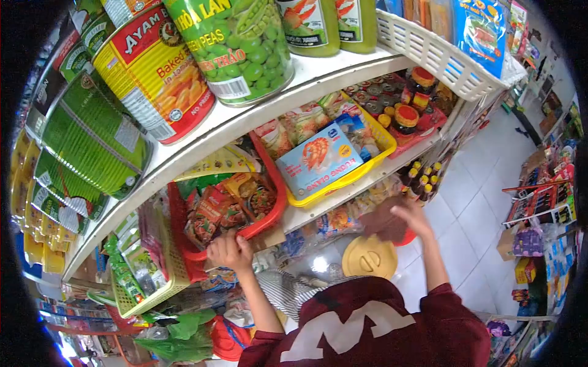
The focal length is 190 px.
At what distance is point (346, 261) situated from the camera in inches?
37.15

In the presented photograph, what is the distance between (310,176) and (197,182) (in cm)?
29.9

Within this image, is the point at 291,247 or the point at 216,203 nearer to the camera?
the point at 216,203

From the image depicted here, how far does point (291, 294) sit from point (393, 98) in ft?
2.39

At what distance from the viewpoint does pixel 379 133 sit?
458mm

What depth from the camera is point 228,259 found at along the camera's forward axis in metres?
0.33

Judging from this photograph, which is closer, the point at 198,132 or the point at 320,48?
the point at 198,132

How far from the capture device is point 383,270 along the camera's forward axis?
0.92 meters

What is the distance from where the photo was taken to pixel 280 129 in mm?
469

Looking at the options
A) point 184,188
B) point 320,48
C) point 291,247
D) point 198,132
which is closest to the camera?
point 198,132

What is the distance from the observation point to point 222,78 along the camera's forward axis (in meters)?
0.11

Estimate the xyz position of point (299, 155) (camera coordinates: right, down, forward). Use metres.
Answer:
(-0.003, -0.065, 0.426)

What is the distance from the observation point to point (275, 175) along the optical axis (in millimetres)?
415

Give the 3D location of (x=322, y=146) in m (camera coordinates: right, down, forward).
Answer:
(0.049, -0.086, 0.416)

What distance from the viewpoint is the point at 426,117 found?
46.8cm

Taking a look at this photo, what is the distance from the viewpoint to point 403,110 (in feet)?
1.36

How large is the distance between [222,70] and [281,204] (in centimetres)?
31.9

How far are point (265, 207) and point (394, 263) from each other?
0.88 meters

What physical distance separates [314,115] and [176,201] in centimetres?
44.8

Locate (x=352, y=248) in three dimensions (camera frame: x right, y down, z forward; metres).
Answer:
(0.279, 0.342, 0.953)

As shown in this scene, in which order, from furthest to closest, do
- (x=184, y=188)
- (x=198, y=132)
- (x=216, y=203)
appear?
1. (x=184, y=188)
2. (x=216, y=203)
3. (x=198, y=132)

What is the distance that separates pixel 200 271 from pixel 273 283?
34.5 centimetres
